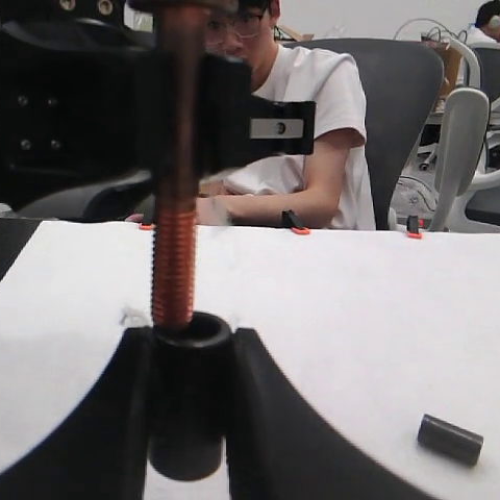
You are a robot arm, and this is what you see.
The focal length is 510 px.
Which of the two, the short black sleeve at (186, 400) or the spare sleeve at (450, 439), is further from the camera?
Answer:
the spare sleeve
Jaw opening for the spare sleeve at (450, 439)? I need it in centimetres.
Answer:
1.9 cm
